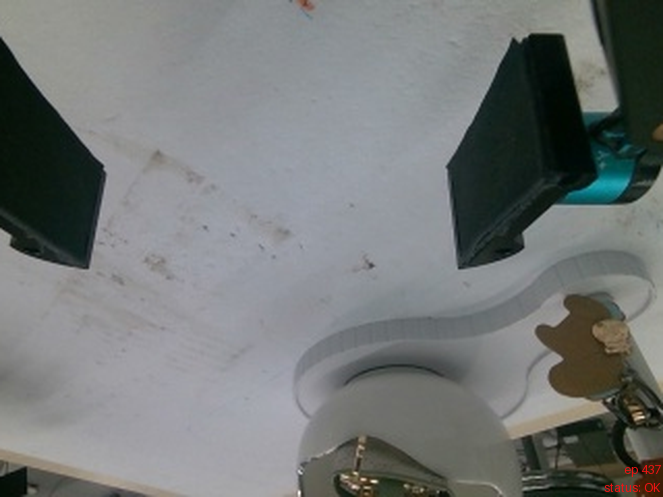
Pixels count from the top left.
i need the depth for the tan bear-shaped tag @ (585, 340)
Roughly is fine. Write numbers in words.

twenty-two centimetres

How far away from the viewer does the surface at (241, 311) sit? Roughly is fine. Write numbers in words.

twenty-eight centimetres

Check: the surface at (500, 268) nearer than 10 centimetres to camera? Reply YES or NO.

NO

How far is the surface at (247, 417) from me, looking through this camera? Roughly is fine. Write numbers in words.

forty centimetres

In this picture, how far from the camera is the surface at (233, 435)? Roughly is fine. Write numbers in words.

forty-four centimetres

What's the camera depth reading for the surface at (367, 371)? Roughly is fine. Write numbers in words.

thirty centimetres

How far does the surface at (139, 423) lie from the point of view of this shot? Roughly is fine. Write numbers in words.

forty-two centimetres

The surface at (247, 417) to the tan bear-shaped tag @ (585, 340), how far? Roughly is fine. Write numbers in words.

twenty-nine centimetres

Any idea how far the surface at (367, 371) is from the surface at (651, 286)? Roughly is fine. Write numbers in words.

seventeen centimetres

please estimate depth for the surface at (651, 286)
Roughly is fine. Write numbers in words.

twenty-four centimetres

